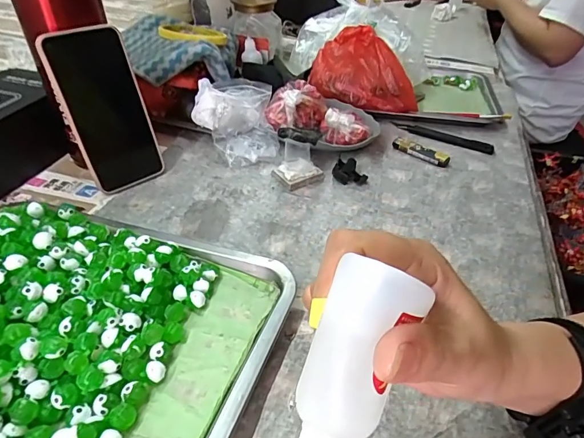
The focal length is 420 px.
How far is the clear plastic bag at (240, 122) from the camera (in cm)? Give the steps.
Edges: (240, 78), (240, 167)
Physical span ≈ 11.5 cm
Span in the image = 167 − 78 = 89 px
Distance = focal length × physical span ÷ span in the image = 420 × 11.5 ÷ 89 = 54.3 cm
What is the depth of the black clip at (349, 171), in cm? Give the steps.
Edges: (332, 176), (367, 176)
Physical span ≈ 4.3 cm
Span in the image = 367 − 332 = 35 px
Distance = focal length × physical span ÷ span in the image = 420 × 4.3 ÷ 35 = 51.6 cm
